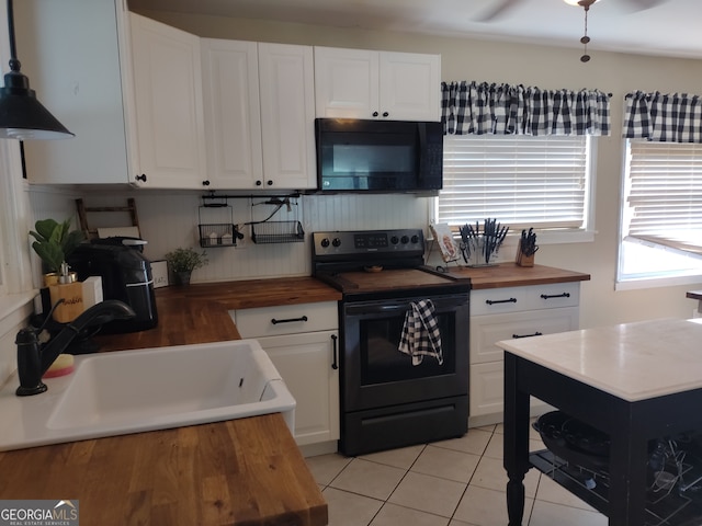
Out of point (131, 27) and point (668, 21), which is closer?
point (131, 27)

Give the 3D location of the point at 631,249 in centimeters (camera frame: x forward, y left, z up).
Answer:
(380, -220, 11)

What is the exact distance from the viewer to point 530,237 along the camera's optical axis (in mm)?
3242

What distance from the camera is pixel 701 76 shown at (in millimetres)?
3775

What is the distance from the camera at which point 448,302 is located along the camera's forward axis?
8.50 feet

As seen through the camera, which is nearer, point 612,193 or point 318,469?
point 318,469

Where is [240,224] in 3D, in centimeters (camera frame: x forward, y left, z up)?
(288, 66, 23)

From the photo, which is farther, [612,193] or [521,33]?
[612,193]

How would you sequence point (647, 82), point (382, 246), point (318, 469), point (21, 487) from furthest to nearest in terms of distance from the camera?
point (647, 82) → point (382, 246) → point (318, 469) → point (21, 487)

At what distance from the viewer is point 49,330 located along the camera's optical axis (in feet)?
4.95

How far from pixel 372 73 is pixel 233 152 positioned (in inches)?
35.0

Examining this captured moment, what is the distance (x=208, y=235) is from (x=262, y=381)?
1713 mm

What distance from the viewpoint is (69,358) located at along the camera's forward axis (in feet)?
4.35

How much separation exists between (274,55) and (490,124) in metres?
1.48

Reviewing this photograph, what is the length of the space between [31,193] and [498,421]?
2682 mm

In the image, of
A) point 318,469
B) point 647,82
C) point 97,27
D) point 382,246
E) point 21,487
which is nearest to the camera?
point 21,487

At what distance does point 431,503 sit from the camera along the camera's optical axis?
219 centimetres

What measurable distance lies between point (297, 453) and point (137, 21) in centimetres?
196

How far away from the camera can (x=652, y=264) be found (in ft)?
12.7

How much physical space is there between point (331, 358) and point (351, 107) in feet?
4.50

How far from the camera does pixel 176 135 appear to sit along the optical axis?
227 cm

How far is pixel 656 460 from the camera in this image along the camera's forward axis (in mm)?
1564

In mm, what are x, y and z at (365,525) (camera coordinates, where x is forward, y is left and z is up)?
(2041, -63, -1110)
